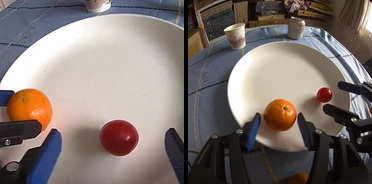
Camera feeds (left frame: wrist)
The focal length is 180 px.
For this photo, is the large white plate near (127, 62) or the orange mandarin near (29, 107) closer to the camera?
the orange mandarin
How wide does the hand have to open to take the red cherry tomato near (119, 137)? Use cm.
3.1 cm
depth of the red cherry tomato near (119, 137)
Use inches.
5.2 in
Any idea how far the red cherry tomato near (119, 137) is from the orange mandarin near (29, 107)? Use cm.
8.6 cm
